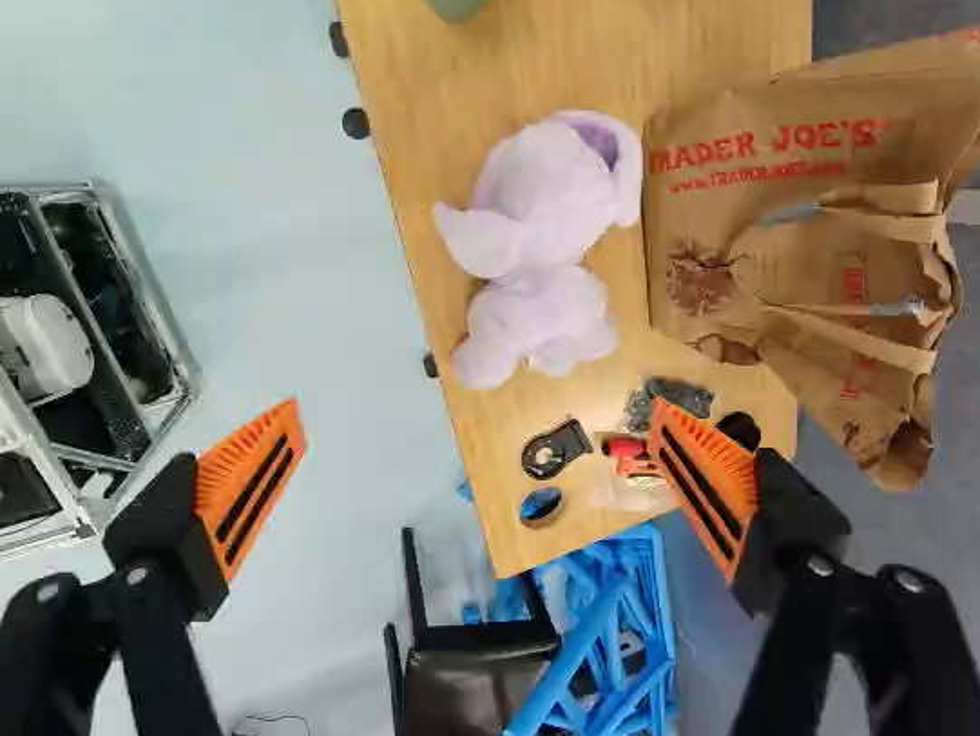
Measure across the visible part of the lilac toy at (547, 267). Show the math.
Real span: about 26.0 cm
Edge pixels: (530, 124), (561, 376)
Apparent span = sqrt((561 - 530)^2 + (376 - 124)^2) = 254 px
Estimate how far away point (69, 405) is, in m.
0.734
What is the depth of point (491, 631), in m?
1.127
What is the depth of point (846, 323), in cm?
39.3
